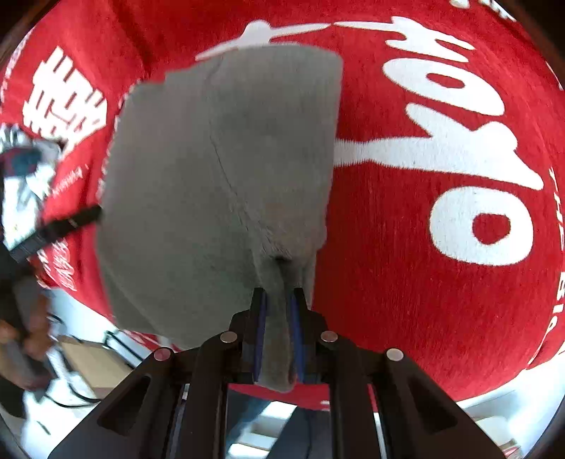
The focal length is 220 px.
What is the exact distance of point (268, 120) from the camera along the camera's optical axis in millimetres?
117

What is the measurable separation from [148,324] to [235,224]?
125 mm

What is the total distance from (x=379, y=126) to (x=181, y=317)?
199 millimetres

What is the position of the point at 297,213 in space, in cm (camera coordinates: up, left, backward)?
(1.3, -1.0, -10.7)

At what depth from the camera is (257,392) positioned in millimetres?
207

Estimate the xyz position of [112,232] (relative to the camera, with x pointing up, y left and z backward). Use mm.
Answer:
(7, 143, -148)

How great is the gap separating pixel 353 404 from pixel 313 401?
174mm

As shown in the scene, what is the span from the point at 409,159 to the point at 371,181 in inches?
1.40

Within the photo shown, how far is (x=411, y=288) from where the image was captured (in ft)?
0.42

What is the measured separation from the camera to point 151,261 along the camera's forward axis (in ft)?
0.44

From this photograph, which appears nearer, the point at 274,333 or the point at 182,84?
the point at 274,333

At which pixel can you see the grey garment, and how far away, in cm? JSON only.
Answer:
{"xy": [219, 170], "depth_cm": 11.9}

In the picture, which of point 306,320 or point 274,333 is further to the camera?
point 274,333

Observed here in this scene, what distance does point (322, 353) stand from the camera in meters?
0.07

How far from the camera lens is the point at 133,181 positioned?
145 millimetres

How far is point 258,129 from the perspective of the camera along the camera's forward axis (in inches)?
4.62

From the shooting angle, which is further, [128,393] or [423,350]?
[423,350]

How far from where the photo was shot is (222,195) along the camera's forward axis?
4.61 inches
